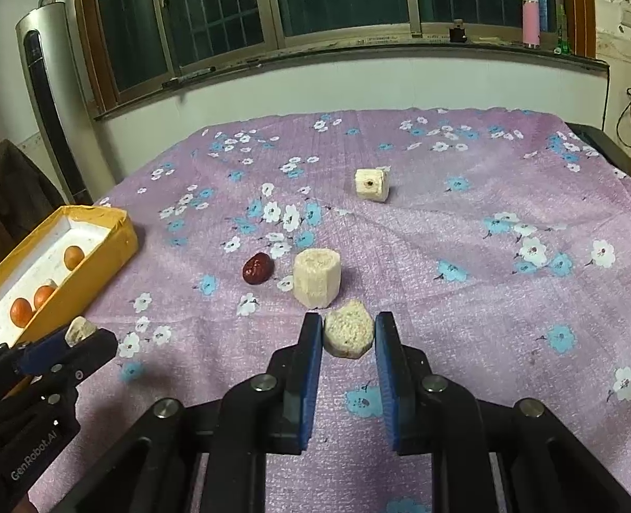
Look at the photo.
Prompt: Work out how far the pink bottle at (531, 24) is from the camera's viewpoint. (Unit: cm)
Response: About 68.1 cm.

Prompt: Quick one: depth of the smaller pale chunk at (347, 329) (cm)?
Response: About 11.3 cm.

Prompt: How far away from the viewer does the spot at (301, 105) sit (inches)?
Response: About 47.7 in.

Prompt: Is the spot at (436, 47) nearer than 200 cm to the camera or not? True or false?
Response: True.

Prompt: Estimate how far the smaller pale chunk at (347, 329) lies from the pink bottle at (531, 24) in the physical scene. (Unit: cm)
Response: About 121.6 cm.

